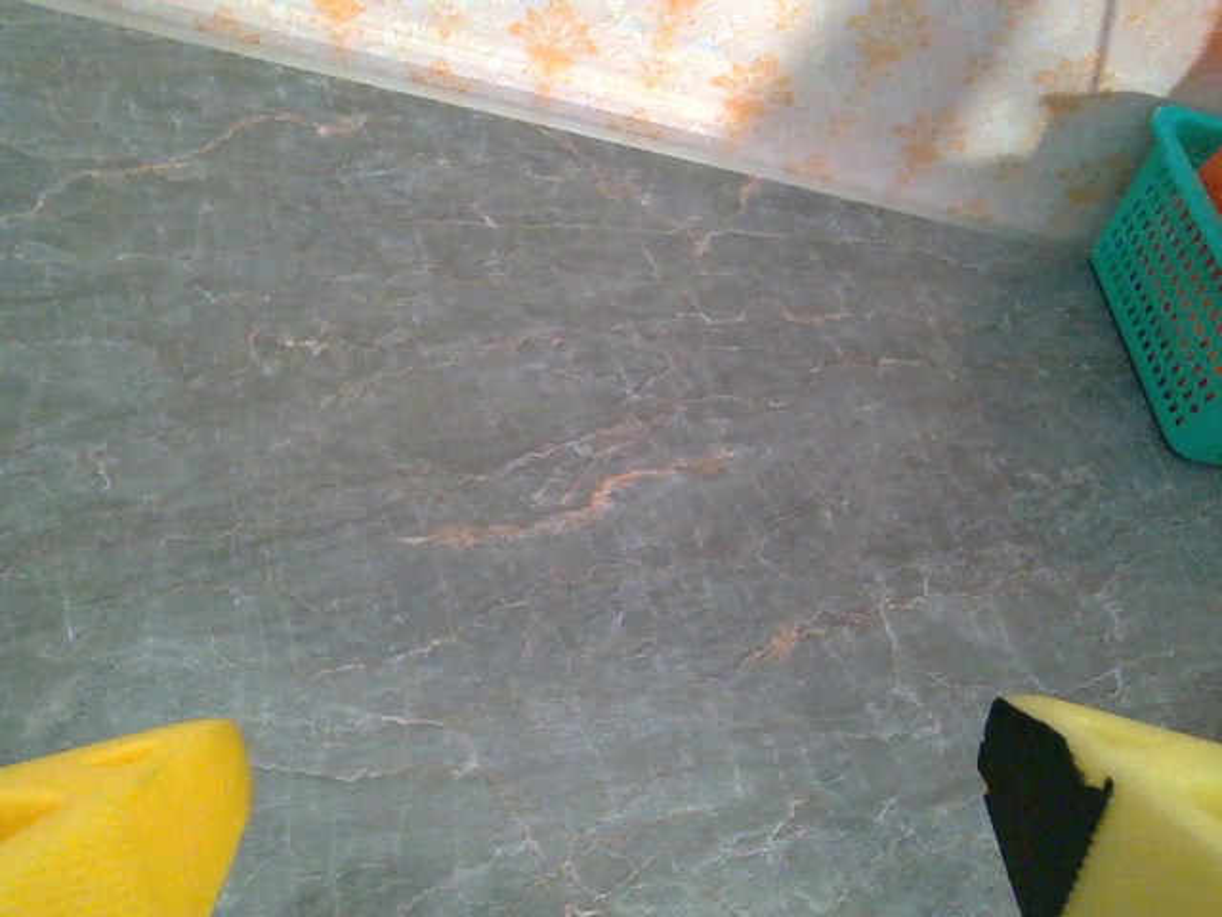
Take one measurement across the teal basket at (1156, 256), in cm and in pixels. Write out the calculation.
Actual span ≈ 20.7 cm
Opposite edges: (1156, 111), (1156, 415)
Span in the image = 415 − 111 = 304 px
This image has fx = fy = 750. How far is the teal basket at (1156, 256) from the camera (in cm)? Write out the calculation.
Distance = focal length × actual span ÷ span in the image = 750 × 20.7 ÷ 304 = 51.1 cm
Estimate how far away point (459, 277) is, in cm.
42.5
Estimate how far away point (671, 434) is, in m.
0.41
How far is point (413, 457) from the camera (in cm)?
36.3
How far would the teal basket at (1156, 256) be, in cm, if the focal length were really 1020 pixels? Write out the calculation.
Distance = focal length × actual span ÷ span in the image = 1020 × 20.7 ÷ 304 = 69.5 cm
